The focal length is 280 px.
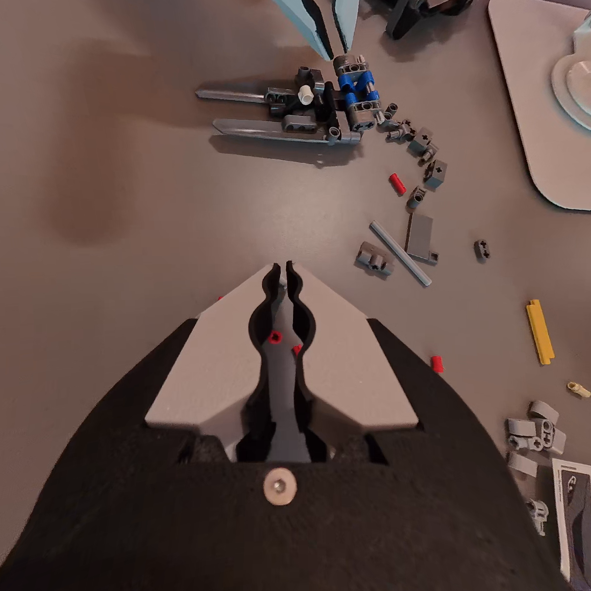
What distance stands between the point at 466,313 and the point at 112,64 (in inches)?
11.27

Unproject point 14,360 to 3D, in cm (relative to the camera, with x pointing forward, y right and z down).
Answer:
(13.3, -13.9, 3.2)

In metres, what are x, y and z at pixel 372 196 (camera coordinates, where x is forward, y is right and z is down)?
(0.199, 0.053, -0.070)

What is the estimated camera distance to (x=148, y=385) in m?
0.07

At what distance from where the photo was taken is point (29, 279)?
142 mm

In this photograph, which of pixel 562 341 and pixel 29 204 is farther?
pixel 562 341

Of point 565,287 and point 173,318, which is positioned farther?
point 565,287

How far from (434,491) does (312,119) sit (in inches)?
8.10

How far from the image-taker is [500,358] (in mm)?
191

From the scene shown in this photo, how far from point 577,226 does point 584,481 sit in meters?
0.18

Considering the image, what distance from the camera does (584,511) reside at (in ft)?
0.56

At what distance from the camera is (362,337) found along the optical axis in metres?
0.09

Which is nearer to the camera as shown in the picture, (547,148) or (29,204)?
(29,204)

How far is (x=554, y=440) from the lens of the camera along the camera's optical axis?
17.8cm

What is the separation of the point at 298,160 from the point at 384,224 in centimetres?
7.3

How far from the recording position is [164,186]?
0.551ft

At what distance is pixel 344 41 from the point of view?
0.18 meters
